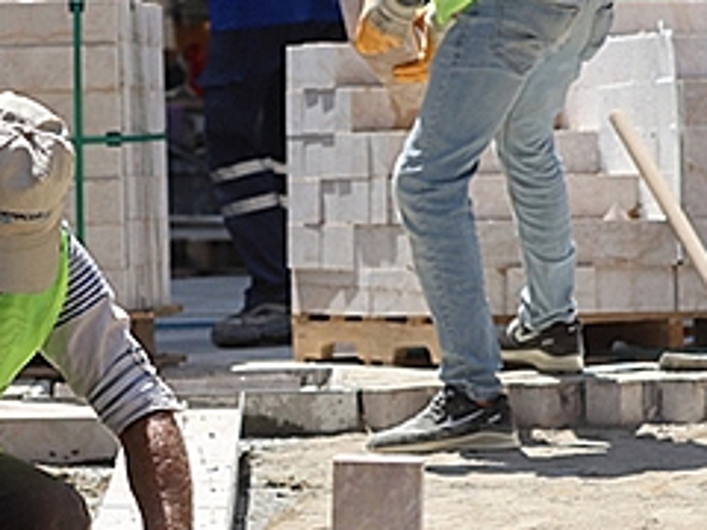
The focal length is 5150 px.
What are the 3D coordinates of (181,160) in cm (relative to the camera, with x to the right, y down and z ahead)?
(-83, -50, 2478)

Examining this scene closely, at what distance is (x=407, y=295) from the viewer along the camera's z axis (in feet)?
50.4

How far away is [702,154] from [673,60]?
0.30 m

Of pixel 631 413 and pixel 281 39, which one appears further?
pixel 281 39

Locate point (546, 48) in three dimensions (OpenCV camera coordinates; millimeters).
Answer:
(480, -539, 12844)

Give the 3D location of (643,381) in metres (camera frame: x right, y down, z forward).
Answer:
(0.80, 0.32, 14.25)

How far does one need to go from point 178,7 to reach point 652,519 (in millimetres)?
13288

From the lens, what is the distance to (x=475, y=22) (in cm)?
1273

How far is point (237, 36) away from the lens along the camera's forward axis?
17.7 metres

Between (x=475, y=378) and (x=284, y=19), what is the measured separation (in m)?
4.71

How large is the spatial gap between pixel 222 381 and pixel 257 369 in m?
0.82

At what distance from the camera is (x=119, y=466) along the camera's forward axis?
1145cm

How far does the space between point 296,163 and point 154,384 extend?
7.87m

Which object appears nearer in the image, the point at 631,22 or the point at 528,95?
the point at 528,95

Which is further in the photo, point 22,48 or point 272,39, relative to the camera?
point 272,39

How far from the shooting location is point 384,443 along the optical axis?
13.1 meters

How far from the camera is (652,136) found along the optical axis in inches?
624

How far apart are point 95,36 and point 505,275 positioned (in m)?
1.50

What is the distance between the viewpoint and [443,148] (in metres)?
12.8

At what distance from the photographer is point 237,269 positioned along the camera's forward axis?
2467 cm

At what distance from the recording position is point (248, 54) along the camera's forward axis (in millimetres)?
17703
